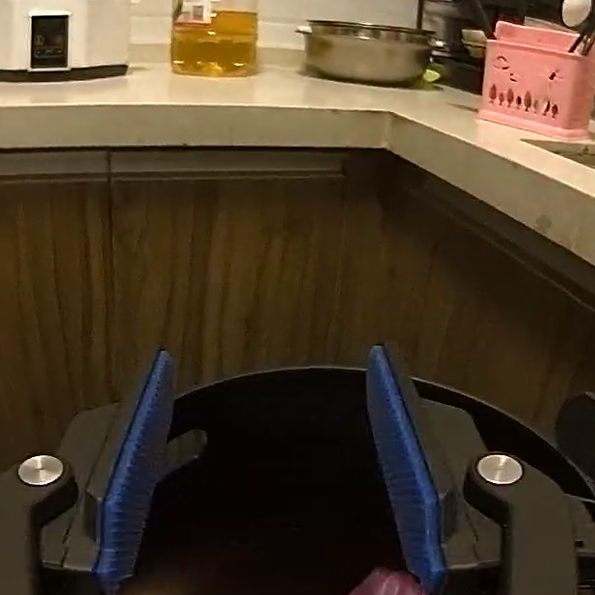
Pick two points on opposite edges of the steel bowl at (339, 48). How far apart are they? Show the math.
Real span ≈ 23.7 cm
Edge pixels: (305, 47), (428, 60)
Span in the image = √((428 - 305)² + (60 - 47)²) = 124 px
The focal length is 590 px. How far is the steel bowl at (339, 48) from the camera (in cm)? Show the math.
Distance from the camera = focal length × real span / span in the image = 590 × 23.7 / 124 = 112.8 cm
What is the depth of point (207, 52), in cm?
98.3
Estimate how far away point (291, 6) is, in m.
1.21
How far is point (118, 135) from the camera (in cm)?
64.9
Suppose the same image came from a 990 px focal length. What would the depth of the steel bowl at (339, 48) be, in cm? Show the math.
Distance from the camera = focal length × real span / span in the image = 990 × 23.7 / 124 = 189.2 cm
